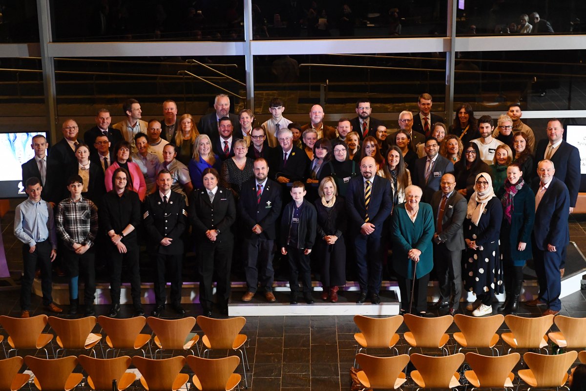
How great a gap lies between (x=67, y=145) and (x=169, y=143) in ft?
4.52

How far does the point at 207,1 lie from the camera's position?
33.7 feet

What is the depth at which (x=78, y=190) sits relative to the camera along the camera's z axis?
26.5 feet

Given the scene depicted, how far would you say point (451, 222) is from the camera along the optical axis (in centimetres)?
808

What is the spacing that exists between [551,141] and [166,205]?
476 cm

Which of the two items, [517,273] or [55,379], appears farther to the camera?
[517,273]

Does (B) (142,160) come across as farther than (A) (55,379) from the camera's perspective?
Yes

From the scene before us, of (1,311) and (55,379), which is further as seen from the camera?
(1,311)

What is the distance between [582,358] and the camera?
6078 millimetres

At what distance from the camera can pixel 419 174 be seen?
8.50 metres

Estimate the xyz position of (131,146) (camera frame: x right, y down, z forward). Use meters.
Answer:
(-2.05, -0.62, 8.96)

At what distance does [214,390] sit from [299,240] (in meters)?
2.45

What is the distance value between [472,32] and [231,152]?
4.08m

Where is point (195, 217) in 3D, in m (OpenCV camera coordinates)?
(-1.13, 0.25, 8.24)

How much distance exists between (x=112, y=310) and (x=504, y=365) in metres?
4.64

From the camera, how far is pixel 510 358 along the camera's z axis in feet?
20.0

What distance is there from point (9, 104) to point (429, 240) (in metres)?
7.50

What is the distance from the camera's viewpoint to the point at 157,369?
6168mm

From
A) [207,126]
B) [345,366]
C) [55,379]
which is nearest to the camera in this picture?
[55,379]

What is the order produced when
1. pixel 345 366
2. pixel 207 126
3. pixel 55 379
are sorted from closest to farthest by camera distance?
pixel 55 379 → pixel 345 366 → pixel 207 126

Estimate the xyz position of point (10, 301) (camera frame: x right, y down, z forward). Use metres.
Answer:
(-3.56, 1.34, 8.92)

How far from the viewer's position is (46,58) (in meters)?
10.2

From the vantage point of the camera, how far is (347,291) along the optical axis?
879 centimetres
